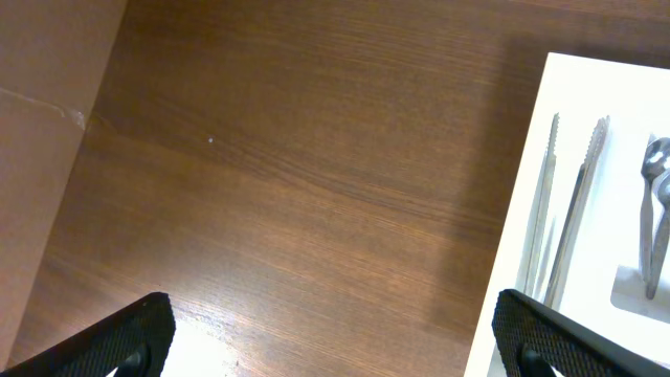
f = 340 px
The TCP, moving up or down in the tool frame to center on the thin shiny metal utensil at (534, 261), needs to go 149 millimetres down.
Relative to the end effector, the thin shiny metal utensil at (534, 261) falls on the right.
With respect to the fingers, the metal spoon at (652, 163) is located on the right.
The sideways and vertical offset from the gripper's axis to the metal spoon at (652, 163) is 310 millimetres right and 50 millimetres down.
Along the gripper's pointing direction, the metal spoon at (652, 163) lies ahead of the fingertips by 237 millimetres.
